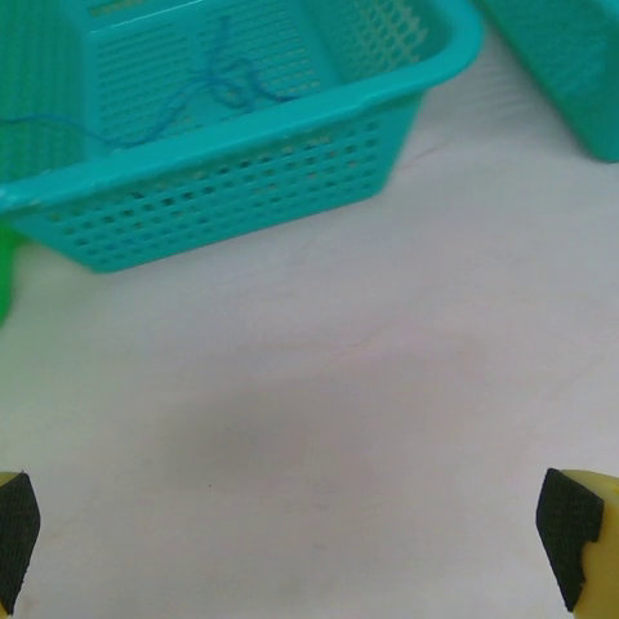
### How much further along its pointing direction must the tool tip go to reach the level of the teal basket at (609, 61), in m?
0.195 m.

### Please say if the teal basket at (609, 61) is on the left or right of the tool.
Right.

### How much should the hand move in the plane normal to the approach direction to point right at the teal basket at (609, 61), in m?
Right by 0.152 m, up by 0.075 m.

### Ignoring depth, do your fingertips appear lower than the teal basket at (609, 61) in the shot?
Yes.

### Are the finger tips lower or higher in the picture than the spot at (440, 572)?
Higher.

